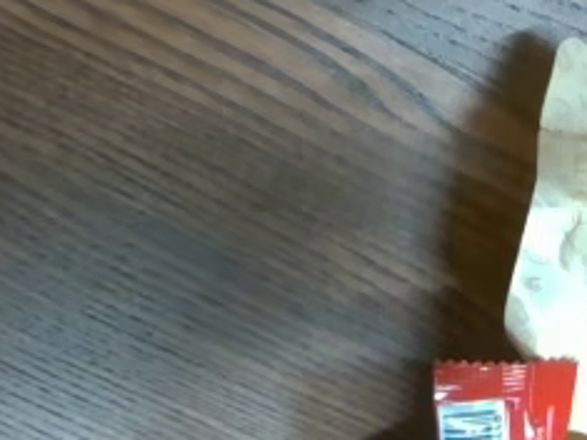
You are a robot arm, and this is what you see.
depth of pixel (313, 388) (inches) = 9.3
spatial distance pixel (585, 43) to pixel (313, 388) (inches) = 4.8
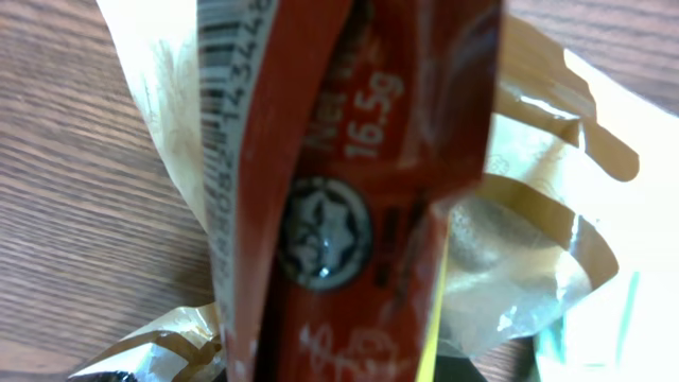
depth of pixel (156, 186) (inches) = 5.5
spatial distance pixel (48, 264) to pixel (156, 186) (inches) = 2.2
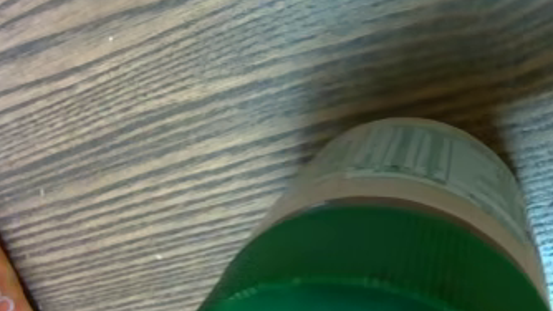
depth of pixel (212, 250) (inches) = 7.1
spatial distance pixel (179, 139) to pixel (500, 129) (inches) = 3.7
